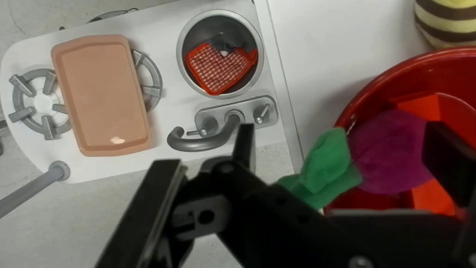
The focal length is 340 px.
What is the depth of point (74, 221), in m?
1.251
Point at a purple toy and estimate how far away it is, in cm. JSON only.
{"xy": [384, 152], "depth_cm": 18.2}
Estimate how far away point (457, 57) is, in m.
0.181
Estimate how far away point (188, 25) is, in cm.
61.4
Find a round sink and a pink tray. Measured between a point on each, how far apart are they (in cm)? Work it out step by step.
Round sink: at (182, 55), depth ≈ 62.4 cm
Pink tray: at (101, 96), depth ≈ 62.8 cm
Gap in the image plane ≈ 17.1 cm
Depth gap = 62.8 - 62.4 = 0.4 cm
Straight-line distance = √(gap in the image plane² + depth gap²) = √(17.1² + 0.4²) = 17.1 cm
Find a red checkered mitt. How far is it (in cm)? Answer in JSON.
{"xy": [219, 67], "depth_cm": 63.4}
